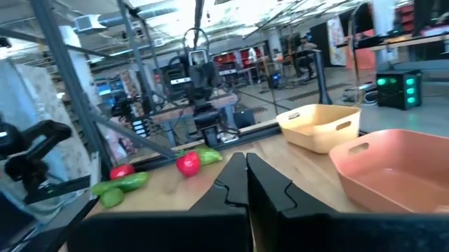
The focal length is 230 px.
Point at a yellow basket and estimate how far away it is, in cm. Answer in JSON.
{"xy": [316, 135], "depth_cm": 52.1}
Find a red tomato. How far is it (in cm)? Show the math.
Location: (189, 161)
Edge pixels: (179, 170), (199, 159)
Size in pixels = √((199 - 179)² + (170 - 159)²) = 23 px
Actual size ≈ 6.2 cm
Depth = focal length × actual size / size in pixels = 230 × 6.2 / 23 = 62.0 cm
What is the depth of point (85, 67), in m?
4.665
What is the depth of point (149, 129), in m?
2.333
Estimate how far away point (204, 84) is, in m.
0.570
